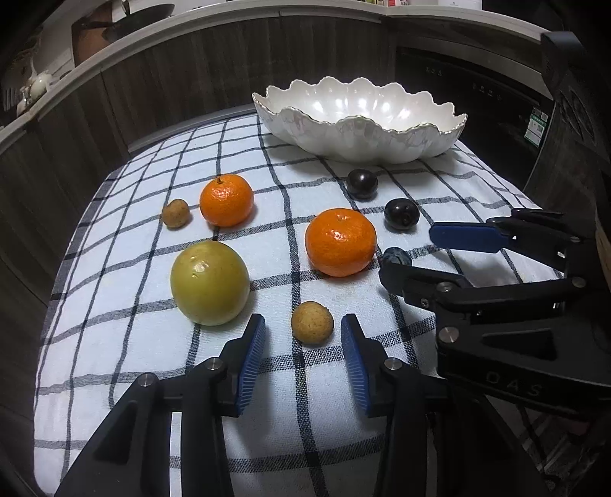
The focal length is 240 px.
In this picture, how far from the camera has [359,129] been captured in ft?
0.553

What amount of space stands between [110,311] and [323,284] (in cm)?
16.8

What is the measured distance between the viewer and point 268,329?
0.130m

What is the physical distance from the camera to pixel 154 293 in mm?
148

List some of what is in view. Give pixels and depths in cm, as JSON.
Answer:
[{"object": "small round tan fruit", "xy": [311, 322], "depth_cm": 11.3}]

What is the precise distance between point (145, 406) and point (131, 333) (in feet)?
0.342

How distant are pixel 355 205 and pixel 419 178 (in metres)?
0.092

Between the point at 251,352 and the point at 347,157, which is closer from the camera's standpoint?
the point at 251,352

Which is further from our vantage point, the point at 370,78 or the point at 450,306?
the point at 370,78

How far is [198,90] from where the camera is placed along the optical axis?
1.788 feet

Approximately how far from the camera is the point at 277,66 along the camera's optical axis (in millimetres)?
558

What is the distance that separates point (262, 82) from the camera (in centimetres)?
59.1

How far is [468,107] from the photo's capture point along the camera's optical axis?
0.404 m

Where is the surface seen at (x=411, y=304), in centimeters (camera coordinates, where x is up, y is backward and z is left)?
(-2.1, -10.3, -5.3)

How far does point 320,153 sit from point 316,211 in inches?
3.14

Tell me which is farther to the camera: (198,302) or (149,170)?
(149,170)

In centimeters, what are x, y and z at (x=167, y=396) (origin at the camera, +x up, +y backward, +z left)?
(-4.8, -6.2, 4.8)

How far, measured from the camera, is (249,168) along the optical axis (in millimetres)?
251
